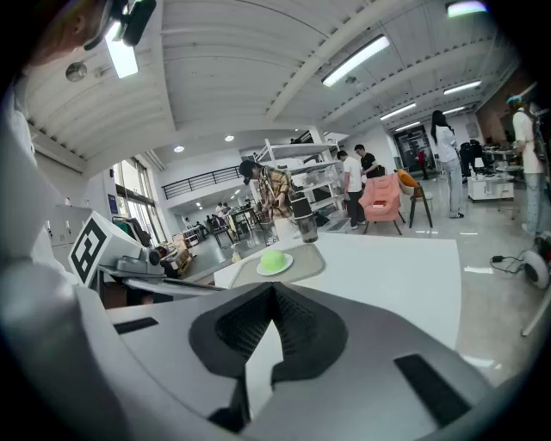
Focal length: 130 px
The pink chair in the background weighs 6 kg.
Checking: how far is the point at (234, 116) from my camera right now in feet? 7.1 ft
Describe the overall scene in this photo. A gripper is held over a white table in a large, bright indoor space with a white ceiling and long lights. On the table, a green item rests on a white plate on top of a flat mat or tray. Several people stand in the background among chairs, shelves and equipment.
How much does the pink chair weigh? 6 kg
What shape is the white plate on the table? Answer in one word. Round
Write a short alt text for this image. Wide-angle view from a gripper facing a white table in a busy, open workspace with people in the background.
